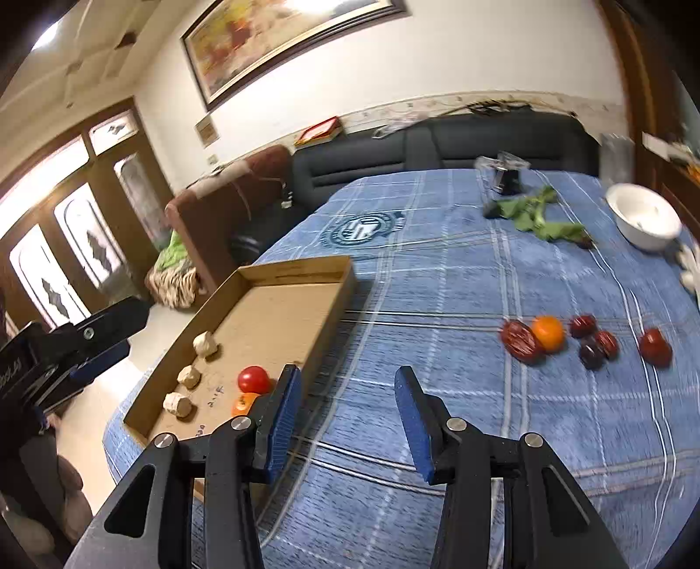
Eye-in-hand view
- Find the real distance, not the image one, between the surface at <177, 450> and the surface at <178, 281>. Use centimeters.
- 211.1 centimeters
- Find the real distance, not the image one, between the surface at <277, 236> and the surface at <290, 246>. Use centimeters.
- 107.1 centimeters
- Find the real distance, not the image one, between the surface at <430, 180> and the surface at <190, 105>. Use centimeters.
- 264.2 centimeters
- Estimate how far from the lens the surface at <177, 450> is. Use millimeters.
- 61 millimeters
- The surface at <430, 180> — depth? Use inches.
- 22.6 inches
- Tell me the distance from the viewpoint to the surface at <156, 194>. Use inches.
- 100.0 inches
